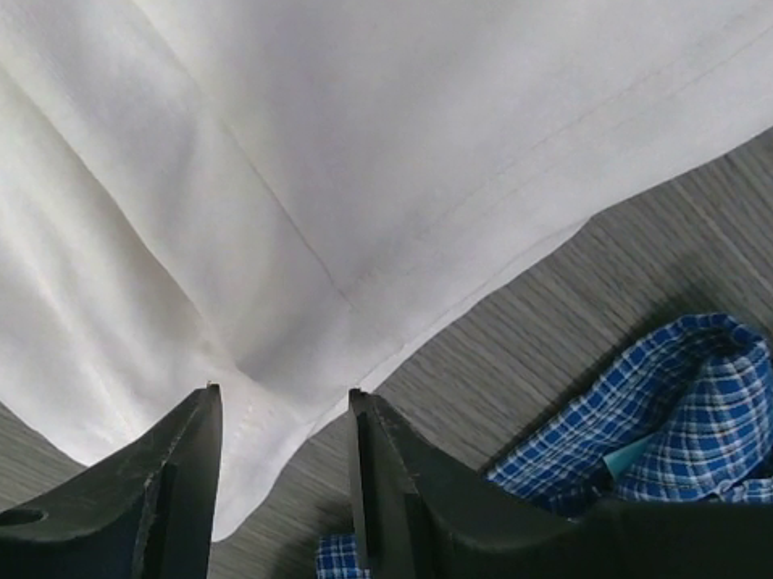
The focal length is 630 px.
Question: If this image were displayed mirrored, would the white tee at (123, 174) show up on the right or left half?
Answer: Right.

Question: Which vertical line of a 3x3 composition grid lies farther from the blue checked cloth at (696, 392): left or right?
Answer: Left.

